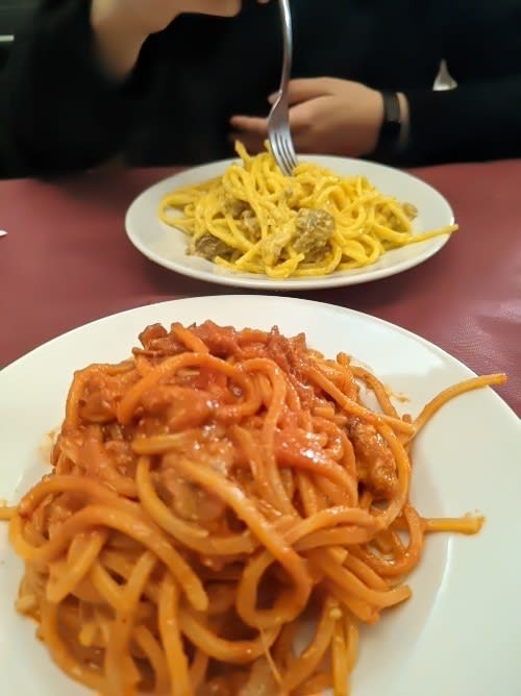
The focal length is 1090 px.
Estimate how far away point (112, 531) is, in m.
0.588
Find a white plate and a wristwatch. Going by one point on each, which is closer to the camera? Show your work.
White plate: at (200, 268), depth ≈ 80.3 cm
Wristwatch: at (390, 125), depth ≈ 107.8 cm
Compare the depths: 80.3 < 107.8
Answer: white plate
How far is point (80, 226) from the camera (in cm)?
90.0
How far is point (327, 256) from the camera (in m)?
0.823
